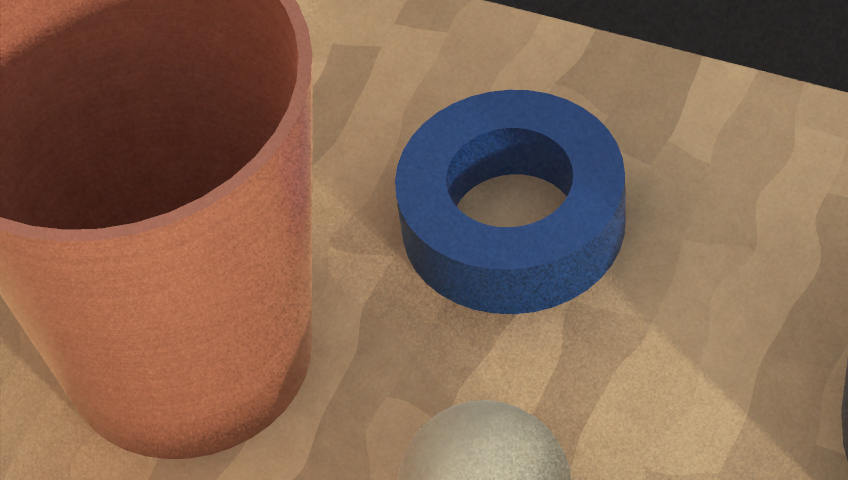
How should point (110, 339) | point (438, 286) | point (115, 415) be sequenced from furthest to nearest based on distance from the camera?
point (438, 286) > point (115, 415) > point (110, 339)

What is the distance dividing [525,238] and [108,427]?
0.365 feet

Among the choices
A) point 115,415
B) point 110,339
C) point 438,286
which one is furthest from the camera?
point 438,286

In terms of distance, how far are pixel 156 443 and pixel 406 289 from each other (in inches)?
3.02

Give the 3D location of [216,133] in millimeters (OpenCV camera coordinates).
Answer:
(-50, -26, 537)

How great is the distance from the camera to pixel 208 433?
52.8cm

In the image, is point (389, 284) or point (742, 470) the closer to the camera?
point (742, 470)

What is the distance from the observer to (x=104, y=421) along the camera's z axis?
1.736 ft

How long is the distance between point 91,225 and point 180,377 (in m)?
0.067

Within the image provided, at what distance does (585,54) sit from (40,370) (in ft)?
0.559

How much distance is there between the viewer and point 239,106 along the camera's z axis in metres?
0.525

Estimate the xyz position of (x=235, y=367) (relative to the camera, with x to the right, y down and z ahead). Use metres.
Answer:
(-0.043, 0.029, 0.508)

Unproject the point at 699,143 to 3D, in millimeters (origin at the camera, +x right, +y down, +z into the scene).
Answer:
(73, -25, 584)

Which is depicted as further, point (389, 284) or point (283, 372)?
point (389, 284)

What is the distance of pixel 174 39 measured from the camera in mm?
518

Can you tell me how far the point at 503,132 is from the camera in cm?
56.9

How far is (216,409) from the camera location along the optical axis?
1.705 ft

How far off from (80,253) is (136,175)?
0.327ft

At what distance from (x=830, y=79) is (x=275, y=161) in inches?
16.17

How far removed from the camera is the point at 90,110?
0.530 m

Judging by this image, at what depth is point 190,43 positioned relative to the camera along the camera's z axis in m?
0.518

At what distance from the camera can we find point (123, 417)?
521 mm
